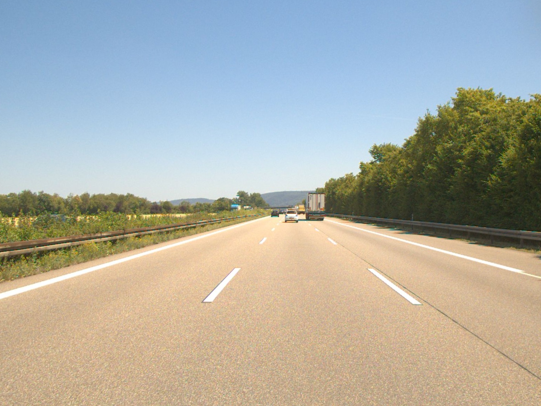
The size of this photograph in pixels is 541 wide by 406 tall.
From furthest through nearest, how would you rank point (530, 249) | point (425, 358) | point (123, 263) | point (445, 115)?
point (445, 115), point (530, 249), point (123, 263), point (425, 358)

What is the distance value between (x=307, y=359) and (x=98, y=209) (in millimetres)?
21709

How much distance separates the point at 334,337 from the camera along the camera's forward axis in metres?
7.26

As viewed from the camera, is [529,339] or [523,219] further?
[523,219]

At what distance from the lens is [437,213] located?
4501 cm

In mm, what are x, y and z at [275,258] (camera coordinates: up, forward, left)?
(-1692, 19541, -162)

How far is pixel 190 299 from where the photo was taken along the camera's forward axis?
409 inches

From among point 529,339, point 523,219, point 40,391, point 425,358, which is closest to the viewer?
point 40,391

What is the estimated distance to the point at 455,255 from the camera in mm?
20892

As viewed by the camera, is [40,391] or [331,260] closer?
[40,391]

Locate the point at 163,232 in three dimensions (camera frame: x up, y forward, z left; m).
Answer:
(-1.47, 31.99, 5.58)

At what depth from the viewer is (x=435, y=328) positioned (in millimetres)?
7869

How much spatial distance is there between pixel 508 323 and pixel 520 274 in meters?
7.06

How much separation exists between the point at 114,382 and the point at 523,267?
44.9 ft

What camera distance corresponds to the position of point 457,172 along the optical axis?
125 feet

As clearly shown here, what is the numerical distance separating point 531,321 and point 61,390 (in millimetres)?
6178

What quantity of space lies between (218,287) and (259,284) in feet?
3.43

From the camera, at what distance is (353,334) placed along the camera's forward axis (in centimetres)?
747

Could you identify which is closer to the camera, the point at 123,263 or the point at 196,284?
the point at 196,284

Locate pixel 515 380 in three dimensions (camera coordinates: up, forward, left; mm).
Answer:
(-1522, 5338, -2204)

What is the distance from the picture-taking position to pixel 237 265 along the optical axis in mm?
16850

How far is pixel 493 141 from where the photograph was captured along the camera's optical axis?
33.6 metres

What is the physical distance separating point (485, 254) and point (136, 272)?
12269mm
